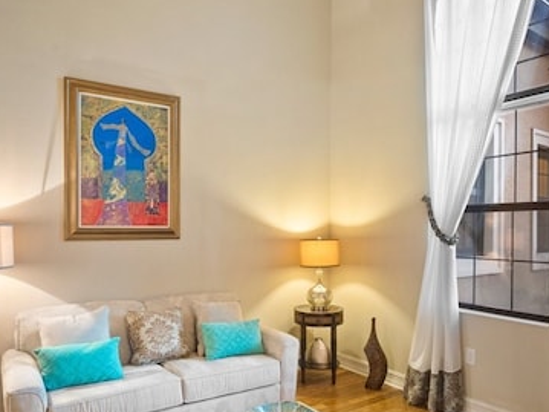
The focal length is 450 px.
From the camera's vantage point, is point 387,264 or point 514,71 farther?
point 387,264

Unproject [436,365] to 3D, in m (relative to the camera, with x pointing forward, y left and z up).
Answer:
(3.26, -1.21, -1.19)

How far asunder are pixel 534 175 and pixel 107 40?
127 inches

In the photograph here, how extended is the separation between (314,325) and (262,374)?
0.92 metres

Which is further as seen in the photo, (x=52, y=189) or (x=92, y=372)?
(x=52, y=189)

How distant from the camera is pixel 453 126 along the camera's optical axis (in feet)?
11.0

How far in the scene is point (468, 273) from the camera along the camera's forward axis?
11.3 feet

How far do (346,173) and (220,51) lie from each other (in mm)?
1616

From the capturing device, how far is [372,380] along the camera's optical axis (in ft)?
12.3

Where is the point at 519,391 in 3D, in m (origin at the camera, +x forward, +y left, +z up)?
(2.97, -1.67, -1.26)

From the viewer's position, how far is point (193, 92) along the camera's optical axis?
3.80 meters

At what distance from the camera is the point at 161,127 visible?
11.8 ft

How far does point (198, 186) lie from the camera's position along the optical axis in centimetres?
378

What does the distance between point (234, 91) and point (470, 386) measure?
3.08 m

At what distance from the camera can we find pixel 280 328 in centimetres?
421

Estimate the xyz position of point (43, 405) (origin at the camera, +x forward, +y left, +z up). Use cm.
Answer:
(225, 119, -103)

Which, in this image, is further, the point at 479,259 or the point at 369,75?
the point at 369,75

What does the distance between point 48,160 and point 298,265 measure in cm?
236

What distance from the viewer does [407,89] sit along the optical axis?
385cm

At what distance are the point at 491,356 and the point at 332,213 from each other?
1.98 metres

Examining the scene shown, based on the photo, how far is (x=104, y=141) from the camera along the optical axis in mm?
3346

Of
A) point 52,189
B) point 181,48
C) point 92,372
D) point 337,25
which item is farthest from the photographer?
point 337,25

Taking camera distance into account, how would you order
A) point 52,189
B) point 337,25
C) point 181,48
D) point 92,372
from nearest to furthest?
point 92,372, point 52,189, point 181,48, point 337,25
